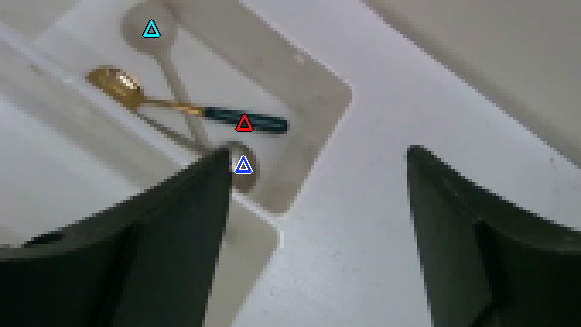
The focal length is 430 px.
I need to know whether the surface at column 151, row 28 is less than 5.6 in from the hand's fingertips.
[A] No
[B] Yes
[A]
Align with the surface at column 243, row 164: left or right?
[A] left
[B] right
[A]
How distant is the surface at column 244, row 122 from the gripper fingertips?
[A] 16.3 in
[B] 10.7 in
[B]
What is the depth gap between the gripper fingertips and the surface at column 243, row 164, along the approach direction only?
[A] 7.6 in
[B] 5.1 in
[B]
